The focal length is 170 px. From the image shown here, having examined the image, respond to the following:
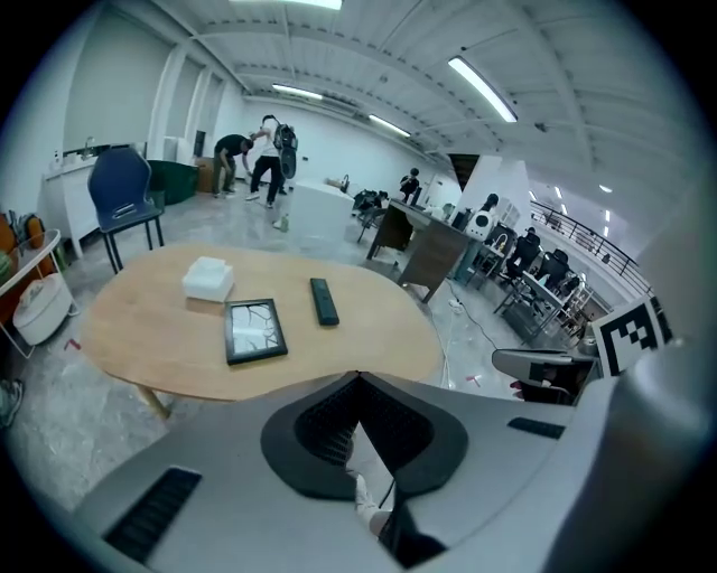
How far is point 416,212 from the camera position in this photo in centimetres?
125.7

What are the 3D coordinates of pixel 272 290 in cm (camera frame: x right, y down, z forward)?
(-22.6, 0.5, 43.1)

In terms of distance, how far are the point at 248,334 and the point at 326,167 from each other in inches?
215.63

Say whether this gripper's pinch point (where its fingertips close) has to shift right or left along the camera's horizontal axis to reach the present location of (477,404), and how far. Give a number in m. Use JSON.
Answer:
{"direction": "right", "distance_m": 0.046}

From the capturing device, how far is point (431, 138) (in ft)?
11.149

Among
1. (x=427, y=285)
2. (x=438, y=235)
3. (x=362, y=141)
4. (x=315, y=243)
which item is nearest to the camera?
(x=438, y=235)

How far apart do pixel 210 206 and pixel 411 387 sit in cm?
315.8

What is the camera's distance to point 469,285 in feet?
9.079

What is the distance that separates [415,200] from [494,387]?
65.35 inches

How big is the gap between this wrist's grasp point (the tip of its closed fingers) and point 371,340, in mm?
314

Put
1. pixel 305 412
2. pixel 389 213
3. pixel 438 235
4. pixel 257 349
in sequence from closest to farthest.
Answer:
pixel 305 412
pixel 257 349
pixel 438 235
pixel 389 213

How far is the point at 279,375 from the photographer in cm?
26.8

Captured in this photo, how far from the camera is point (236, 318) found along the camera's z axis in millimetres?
312

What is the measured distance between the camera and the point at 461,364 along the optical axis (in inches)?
42.85

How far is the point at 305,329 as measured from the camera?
0.371 metres

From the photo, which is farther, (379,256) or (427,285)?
(379,256)

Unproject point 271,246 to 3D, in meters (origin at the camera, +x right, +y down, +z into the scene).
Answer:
(-0.843, -0.416, 1.559)

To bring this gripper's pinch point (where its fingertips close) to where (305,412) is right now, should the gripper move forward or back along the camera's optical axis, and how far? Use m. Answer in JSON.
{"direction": "back", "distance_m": 0.047}

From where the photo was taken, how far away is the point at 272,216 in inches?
88.50

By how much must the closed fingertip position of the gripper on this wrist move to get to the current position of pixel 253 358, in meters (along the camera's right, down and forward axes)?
(-0.193, 0.073, 0.155)

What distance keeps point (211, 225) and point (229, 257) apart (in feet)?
5.734

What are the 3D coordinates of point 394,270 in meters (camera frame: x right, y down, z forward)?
(0.478, -0.227, 2.067)

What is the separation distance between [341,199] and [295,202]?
0.543m

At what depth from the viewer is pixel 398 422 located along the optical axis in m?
0.069

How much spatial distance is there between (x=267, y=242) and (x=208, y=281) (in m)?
1.514

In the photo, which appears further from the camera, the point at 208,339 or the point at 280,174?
the point at 280,174

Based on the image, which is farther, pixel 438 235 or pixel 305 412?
pixel 438 235
